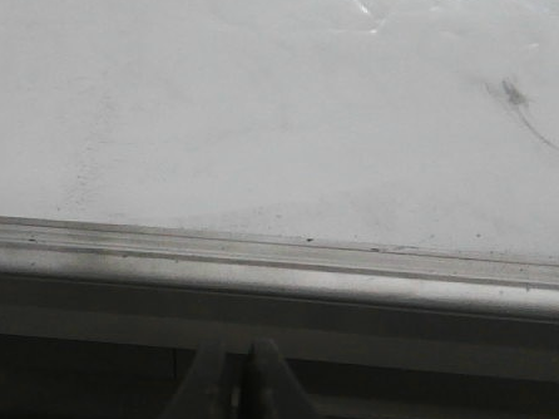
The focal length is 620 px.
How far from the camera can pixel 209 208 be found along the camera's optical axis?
0.212m

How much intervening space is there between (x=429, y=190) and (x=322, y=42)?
6.3cm

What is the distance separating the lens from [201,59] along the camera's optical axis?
0.216 m

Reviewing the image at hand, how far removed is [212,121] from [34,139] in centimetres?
6.3

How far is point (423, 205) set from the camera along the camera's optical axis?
0.697ft

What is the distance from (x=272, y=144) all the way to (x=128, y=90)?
54 millimetres

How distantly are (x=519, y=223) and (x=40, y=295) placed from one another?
16.2 cm

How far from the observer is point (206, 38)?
21.7cm

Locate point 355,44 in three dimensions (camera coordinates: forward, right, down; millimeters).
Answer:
(218, 26, -57)

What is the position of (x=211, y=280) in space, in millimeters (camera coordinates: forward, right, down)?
(208, -23, 24)

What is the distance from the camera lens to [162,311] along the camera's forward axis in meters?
0.207

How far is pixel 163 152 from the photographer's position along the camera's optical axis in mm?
213

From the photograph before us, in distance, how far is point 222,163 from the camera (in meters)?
0.213

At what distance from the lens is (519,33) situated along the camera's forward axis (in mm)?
218

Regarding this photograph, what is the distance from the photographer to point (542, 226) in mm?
212

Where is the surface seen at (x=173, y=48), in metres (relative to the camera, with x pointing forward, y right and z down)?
(0.217, -0.037, -0.057)

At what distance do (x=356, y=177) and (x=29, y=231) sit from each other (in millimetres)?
115

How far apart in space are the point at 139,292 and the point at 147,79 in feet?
0.245
